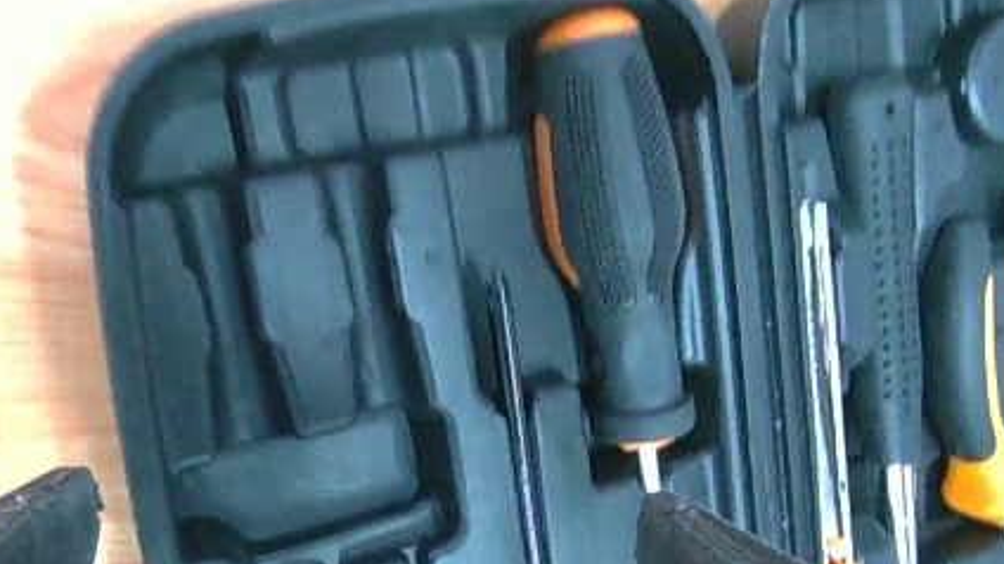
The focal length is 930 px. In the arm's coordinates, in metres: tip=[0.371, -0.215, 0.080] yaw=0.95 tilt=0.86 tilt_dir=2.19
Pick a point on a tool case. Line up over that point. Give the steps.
Tool case: pixel (313, 176)
Spot straight below the gripper: (290, 461)
Offset right in the image ≈ 0.003 m
Offset up in the image ≈ 0.058 m
Image right, in the arm's axes = (cos(yaw), sin(yaw)) = (cos(0.95), sin(0.95)) = (0.582, 0.813)
Image up, in the arm's axes = (-sin(yaw), cos(yaw)) = (-0.813, 0.582)
Move = offset right · image right + offset up · image up = 0.003 · (0.582, 0.813) + 0.058 · (-0.813, 0.582) = (-0.045, 0.036) m
Target = tip + move = (0.371, -0.215) + (-0.045, 0.036) = (0.326, -0.179) m
Distance to move = √((-0.045)² + 0.036²) = 0.058 m
Lined up before the move (within 0.02 m)? 0.058 ≥ 0.02, so no
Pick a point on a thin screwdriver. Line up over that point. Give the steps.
Thin screwdriver: pixel (607, 167)
Spot straight below the gripper: (290, 461)
Offset right in the image ≈ 0.066 m
Offset up in the image ≈ 0.063 m
Image right, in the arm's axes = (cos(yaw), sin(yaw)) = (cos(0.95), sin(0.95)) = (0.582, 0.813)
Image up, in the arm's axes = (-sin(yaw), cos(yaw)) = (-0.813, 0.582)
Move = offset right · image right + offset up · image up = 0.066 · (0.582, 0.813) + 0.063 · (-0.813, 0.582) = (-0.013, 0.090) m
Target = tip + move = (0.371, -0.215) + (-0.013, 0.090) = (0.358, -0.125) m
Distance to move = √((-0.013)² + 0.090²) = 0.091 m
Lined up before the move (within 0.02 m)? 0.091 ≥ 0.02, so no
